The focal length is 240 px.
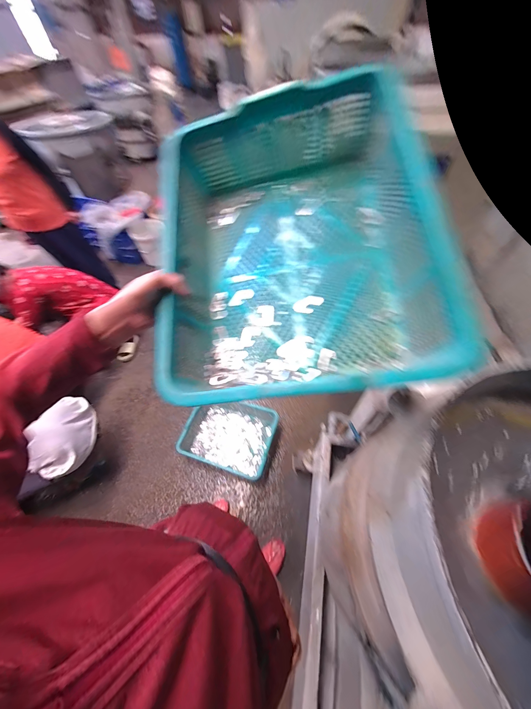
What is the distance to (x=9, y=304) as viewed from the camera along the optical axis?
1441 mm

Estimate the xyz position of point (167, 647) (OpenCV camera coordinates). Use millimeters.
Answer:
(-72, 216, 180)

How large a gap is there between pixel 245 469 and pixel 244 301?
3.722ft

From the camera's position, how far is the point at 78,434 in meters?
1.11

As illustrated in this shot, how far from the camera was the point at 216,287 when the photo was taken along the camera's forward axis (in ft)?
1.55

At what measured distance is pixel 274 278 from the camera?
455 millimetres

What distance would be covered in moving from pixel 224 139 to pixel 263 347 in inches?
14.97

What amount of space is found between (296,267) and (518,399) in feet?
1.63

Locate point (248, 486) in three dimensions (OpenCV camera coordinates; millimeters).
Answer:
(-88, 693, 1284)

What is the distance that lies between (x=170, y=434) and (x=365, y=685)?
131.1 centimetres

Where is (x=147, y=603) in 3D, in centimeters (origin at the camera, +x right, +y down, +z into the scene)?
(-9.5, 20.1, 19.7)

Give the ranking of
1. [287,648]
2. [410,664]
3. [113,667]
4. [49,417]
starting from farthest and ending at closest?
[49,417]
[287,648]
[410,664]
[113,667]

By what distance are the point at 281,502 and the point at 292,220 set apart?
1.29m

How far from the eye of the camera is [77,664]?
0.486ft

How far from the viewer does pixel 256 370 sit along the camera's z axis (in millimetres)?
417

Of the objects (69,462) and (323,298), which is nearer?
(323,298)

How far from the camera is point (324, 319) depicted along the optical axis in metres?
0.41

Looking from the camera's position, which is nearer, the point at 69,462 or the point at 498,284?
the point at 69,462

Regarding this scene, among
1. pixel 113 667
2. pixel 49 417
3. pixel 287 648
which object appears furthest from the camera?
pixel 49 417

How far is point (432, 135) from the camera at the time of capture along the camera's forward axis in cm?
66.1

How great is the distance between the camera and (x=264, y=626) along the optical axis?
1.141 feet

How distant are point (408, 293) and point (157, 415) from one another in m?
1.55

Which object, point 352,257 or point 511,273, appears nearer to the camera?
point 352,257
